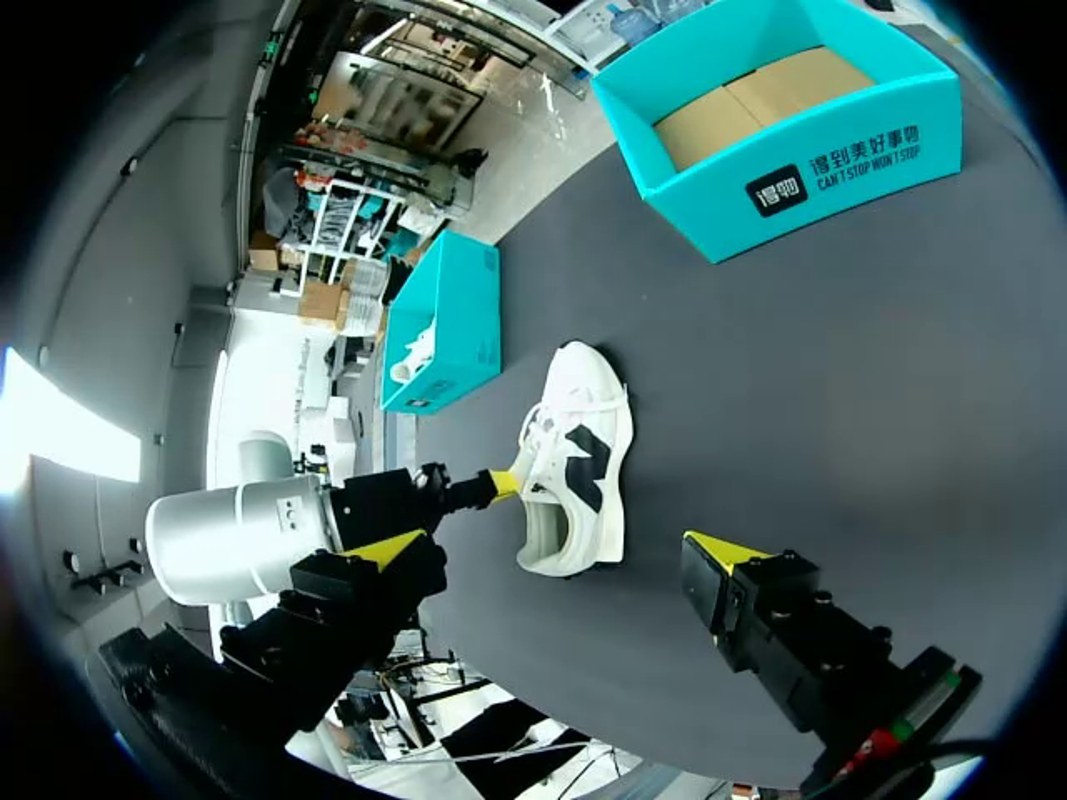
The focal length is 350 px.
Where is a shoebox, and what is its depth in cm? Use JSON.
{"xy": [450, 292], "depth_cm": 60.3}
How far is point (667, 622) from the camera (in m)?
0.34
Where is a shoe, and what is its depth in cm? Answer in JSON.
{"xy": [576, 437], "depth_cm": 39.4}
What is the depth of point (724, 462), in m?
0.32
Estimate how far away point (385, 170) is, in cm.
231.5
